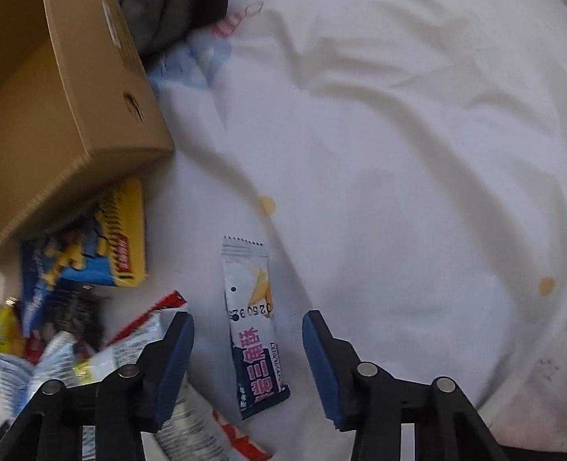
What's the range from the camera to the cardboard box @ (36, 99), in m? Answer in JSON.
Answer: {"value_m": 0.149}
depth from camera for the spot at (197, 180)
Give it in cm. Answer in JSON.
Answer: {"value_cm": 16.0}
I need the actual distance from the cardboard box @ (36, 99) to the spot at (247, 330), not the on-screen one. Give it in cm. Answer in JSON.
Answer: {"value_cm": 26.4}
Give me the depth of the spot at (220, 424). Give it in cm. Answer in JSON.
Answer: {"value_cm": 10.3}
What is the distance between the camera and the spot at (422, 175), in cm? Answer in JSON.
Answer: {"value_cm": 13.5}
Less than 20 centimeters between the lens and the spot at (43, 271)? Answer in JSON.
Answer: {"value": true}
